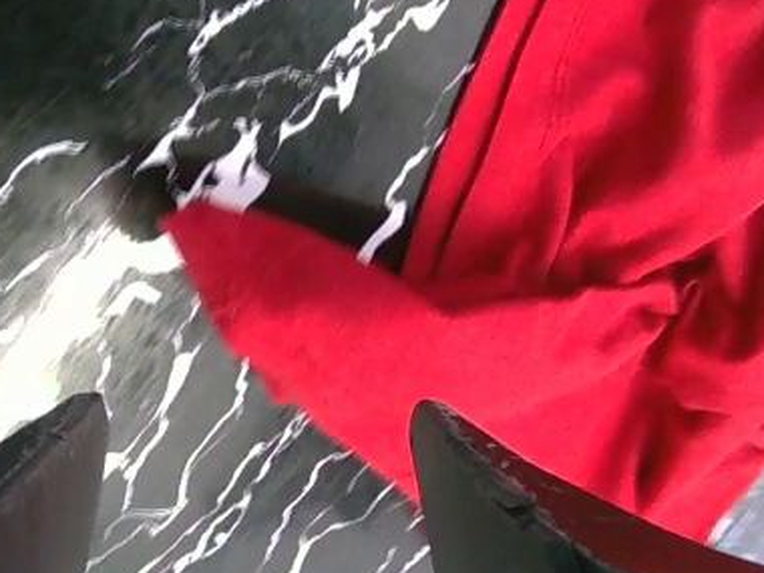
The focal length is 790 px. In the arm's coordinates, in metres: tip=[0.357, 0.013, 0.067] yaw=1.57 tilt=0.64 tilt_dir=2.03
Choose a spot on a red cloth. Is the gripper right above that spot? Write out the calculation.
Red cloth: at (660, 232)
Where the gripper would land: (131, 285)
Error right in the image ≈ 0.173 m
Error up in the image ≈ -0.020 m, ignoring height (the point only appears above the landing spot because of the viewpoint)
Image right, in the arm's axes = (cos(yaw), sin(yaw)) = (cos(1.57), sin(1.57)) = (0.001, 1.000)
Image up, in the arm's axes = (-sin(yaw), cos(yaw)) = (-1.000, 0.001)
Move = error right × image right + error up × image up = 0.173 × (0.001, 1.000) + (-0.020) × (-1.000, 0.001) = (0.020, 0.173) m
New position = tip + move = (0.357, 0.013) + (0.020, 0.173) = (0.377, 0.186) m
Distance to move = √(0.020² + 0.173²) = 0.174 m
Lined up (within 0.02 m)? 0.174 ≥ 0.02, so no
